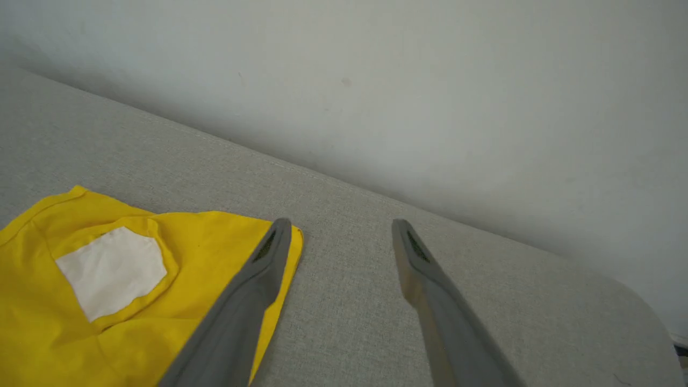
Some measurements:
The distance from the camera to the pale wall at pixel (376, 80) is 265 millimetres.
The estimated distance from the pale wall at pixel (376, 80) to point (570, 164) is 219 millimetres.
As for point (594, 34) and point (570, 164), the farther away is point (570, 164).
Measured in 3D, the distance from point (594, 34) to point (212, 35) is 341 millimetres.
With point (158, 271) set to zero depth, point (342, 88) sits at 99 millimetres.
